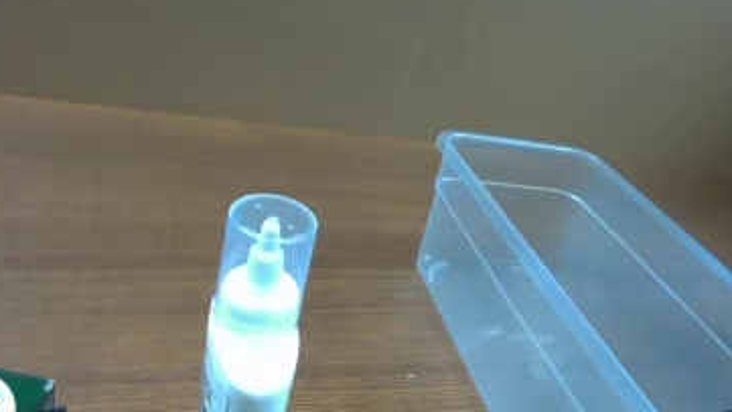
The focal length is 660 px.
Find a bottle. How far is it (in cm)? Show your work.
Position in the image: (252, 344)
Edges: (206, 364), (292, 377)
Span in the image = sqrt((292 - 206)^2 + (377 - 364)^2) = 87 px
True span ≈ 2.9 cm
Depth = focal length * true span / span in the image = 660 * 2.9 / 87 = 22.0 cm
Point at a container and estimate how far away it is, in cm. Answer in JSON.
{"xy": [580, 364], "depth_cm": 28.8}
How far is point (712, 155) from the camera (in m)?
0.826
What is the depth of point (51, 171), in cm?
46.1
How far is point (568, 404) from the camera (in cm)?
29.8
